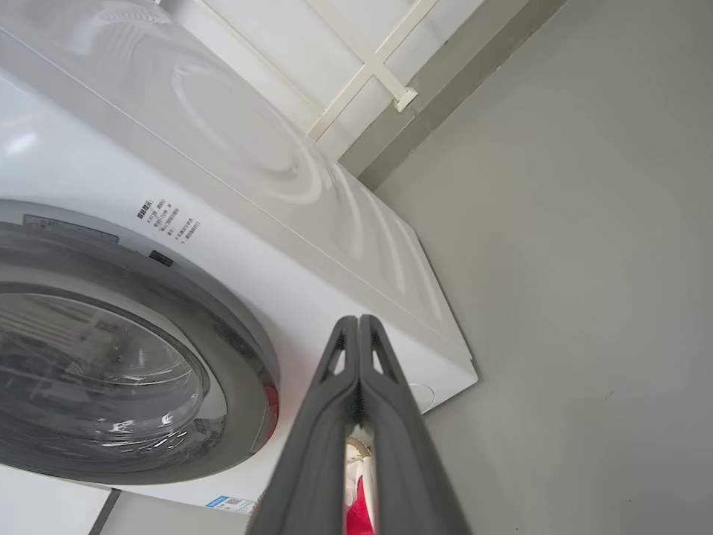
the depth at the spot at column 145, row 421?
52.3 cm

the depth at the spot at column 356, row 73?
107.7 cm

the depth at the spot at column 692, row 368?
37.6 cm

